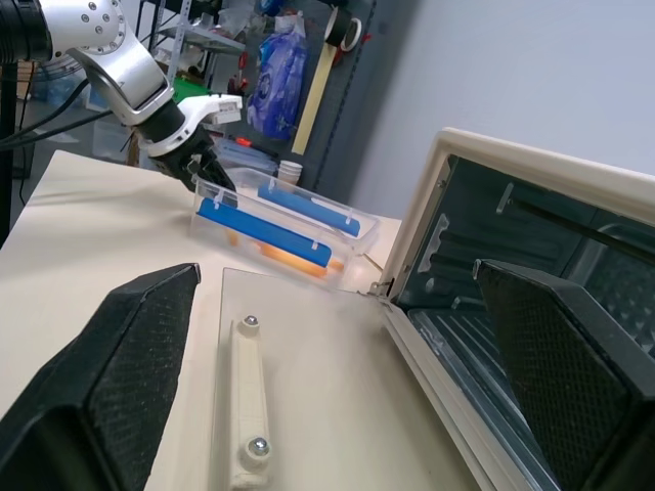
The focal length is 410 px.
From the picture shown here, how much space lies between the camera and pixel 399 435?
0.853ft

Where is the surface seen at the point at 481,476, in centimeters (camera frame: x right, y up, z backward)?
(8.8, -12.8, -22.0)

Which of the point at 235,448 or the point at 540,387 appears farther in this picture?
the point at 235,448

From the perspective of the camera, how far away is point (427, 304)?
1.268 feet

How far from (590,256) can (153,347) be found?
0.461 m

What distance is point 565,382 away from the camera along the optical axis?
0.067 metres

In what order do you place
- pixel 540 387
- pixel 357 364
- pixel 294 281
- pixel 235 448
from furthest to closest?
pixel 294 281
pixel 357 364
pixel 235 448
pixel 540 387

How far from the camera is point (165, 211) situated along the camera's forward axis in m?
0.518

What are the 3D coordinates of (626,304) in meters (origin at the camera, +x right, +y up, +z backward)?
(0.292, -0.058, -0.384)

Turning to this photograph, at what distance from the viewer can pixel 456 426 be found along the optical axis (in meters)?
0.251

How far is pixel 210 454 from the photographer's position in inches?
8.47

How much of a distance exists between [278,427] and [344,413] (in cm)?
4.8

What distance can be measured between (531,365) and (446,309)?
323 millimetres

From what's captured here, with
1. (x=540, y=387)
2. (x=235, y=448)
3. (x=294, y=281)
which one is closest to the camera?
(x=540, y=387)

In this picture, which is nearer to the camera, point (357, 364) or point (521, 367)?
point (521, 367)

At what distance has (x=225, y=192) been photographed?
425mm

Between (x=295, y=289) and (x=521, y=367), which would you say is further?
(x=295, y=289)

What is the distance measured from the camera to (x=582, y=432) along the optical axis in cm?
6.4

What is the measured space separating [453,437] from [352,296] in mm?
215

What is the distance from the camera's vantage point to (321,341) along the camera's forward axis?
1.121ft

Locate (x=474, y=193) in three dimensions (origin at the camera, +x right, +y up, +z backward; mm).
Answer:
(132, 44, -351)

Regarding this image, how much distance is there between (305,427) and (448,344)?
0.150 m

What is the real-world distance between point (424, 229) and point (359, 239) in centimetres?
9.3
